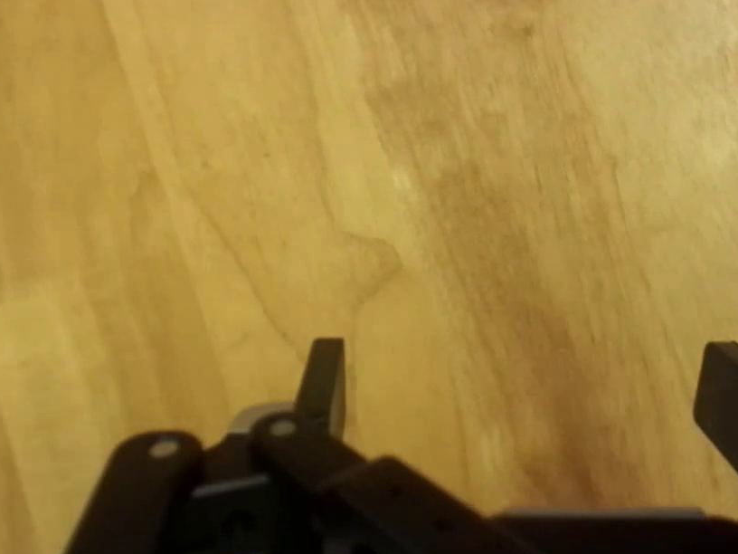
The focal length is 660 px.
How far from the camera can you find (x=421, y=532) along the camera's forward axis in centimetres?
8.3

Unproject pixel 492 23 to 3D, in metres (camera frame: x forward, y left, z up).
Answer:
(0.231, -0.043, 0.089)

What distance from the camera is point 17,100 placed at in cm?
23.9

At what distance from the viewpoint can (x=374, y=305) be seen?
227 millimetres

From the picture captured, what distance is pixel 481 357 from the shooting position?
22.4 centimetres

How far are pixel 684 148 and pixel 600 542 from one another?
175mm

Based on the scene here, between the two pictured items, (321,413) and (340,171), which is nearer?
(321,413)

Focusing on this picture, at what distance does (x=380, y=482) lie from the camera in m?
0.09

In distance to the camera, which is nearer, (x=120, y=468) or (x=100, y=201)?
(x=120, y=468)

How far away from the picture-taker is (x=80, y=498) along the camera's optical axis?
229 millimetres

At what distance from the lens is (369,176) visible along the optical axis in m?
0.23

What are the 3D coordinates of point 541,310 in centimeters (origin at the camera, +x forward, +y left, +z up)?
(22.4, -5.9, -1.2)

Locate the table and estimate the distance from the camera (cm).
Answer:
[448,183], 22.9 cm

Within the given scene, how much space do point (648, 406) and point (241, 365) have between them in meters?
0.14

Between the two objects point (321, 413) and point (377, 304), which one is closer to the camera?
point (321, 413)

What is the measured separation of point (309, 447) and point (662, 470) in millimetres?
157

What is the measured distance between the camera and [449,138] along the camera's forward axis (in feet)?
0.75

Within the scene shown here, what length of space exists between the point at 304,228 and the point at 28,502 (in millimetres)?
132
